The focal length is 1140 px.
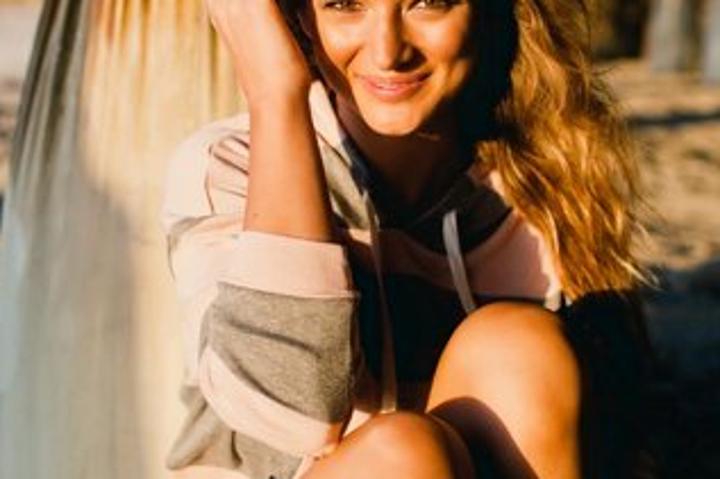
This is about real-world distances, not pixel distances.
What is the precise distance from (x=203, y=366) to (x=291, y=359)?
0.40ft

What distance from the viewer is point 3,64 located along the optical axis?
13.5 m

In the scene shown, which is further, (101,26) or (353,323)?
(101,26)

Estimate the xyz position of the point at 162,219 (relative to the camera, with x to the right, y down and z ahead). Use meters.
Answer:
(-0.28, -0.03, 1.65)

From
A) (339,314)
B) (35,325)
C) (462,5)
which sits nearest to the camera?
(339,314)

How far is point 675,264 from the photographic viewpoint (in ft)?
14.0

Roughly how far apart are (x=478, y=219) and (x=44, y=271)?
28.5 inches

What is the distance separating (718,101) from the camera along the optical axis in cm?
936

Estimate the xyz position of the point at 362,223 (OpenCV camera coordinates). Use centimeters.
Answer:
(0, -2, 163)

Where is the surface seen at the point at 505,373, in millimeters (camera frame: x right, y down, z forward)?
(188, 172, 1465)

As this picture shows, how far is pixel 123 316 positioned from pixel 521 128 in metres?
0.72

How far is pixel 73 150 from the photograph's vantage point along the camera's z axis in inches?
73.9

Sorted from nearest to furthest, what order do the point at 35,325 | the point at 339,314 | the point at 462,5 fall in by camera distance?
the point at 339,314 → the point at 462,5 → the point at 35,325

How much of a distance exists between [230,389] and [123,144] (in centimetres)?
60

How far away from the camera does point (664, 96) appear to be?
9.86 meters

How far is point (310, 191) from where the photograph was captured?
144cm

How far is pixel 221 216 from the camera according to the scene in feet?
5.04

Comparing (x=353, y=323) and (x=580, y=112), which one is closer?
(x=353, y=323)

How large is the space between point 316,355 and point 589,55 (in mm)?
801

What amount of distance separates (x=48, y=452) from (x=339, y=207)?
71 cm

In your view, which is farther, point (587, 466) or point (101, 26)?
point (101, 26)

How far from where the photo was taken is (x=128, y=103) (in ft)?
6.08

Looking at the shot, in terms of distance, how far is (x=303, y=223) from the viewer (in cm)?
142
